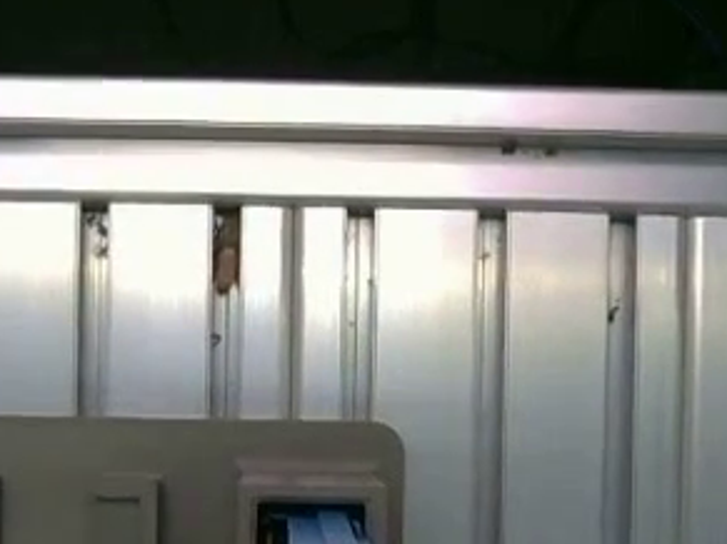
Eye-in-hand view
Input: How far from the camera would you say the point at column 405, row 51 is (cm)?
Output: 113.4
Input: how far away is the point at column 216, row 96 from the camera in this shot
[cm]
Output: 30.3
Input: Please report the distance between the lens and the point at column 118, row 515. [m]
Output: 0.272
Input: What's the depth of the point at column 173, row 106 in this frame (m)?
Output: 0.301
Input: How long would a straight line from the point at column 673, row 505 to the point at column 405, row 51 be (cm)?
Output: 88.9
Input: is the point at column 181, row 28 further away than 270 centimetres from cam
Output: No
